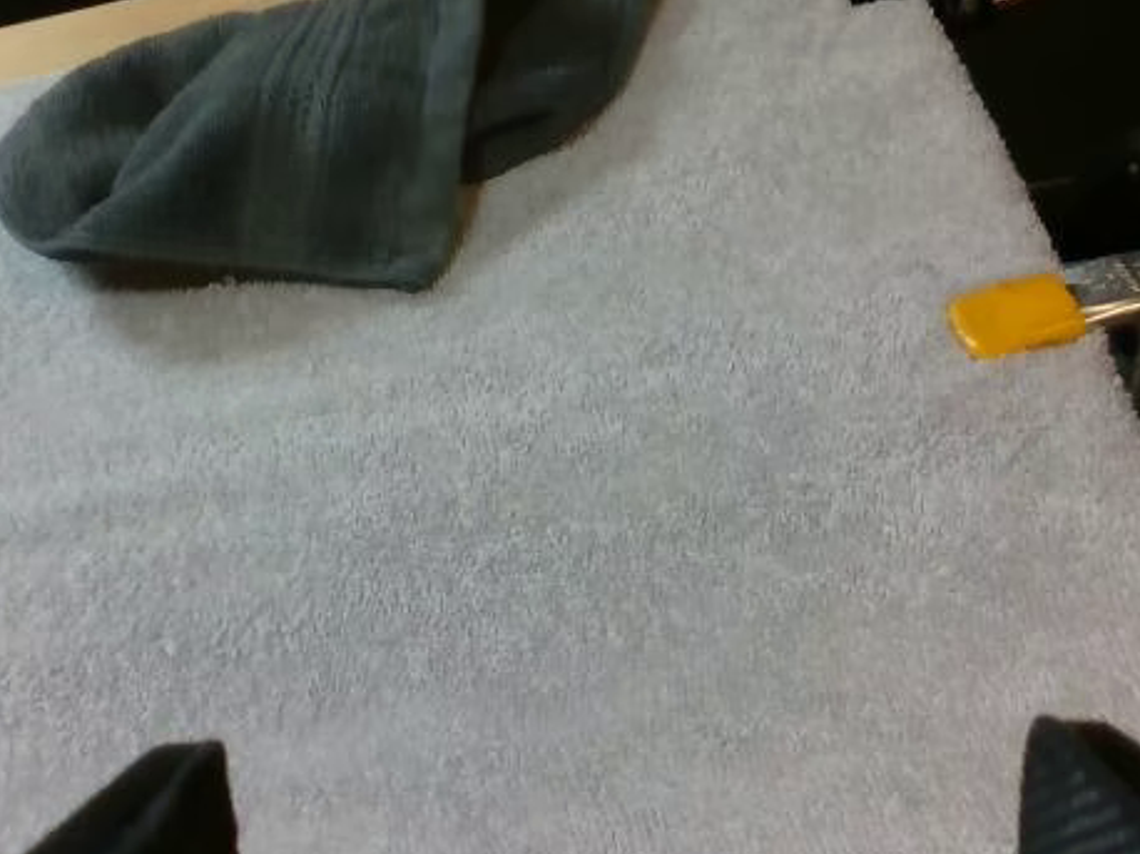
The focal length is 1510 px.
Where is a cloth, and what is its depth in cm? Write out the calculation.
Pixel: (304, 138)
Edge pixels: (39, 251), (644, 34)
Apparent span = √((644 - 39)² + (251 - 34)²) = 643 px
Real span ≈ 23.5 cm
Distance from the camera = focal length × real span / apparent span = 1510 × 23.5 / 643 = 55.2 cm
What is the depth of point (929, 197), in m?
0.484
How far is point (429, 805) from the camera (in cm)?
35.9
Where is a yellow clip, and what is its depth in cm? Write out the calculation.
Pixel: (1021, 312)
Edge pixels: (954, 328), (1075, 303)
Apparent span = √((1075 - 954)² + (328 - 303)²) = 124 px
Real span ≈ 3.5 cm
Distance from the camera = focal length × real span / apparent span = 1510 × 3.5 / 124 = 42.6 cm
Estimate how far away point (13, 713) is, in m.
0.402
